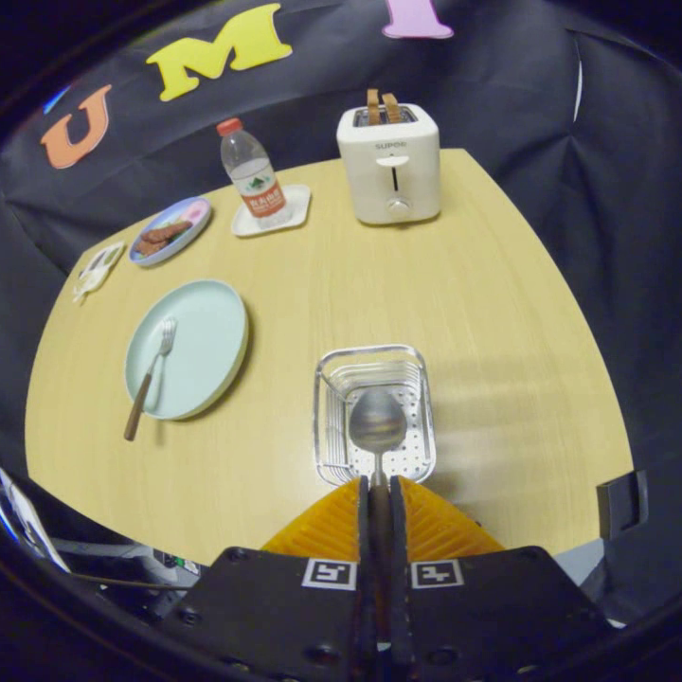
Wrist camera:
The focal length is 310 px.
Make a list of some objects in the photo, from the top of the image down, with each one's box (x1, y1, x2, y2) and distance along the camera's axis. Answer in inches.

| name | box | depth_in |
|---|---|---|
| white toaster | [336, 103, 440, 224] | 12.1 |
| plastic bottle | [217, 117, 292, 228] | 12.1 |
| blue oval plate | [129, 197, 212, 267] | 19.5 |
| light green plate | [124, 279, 249, 420] | 13.2 |

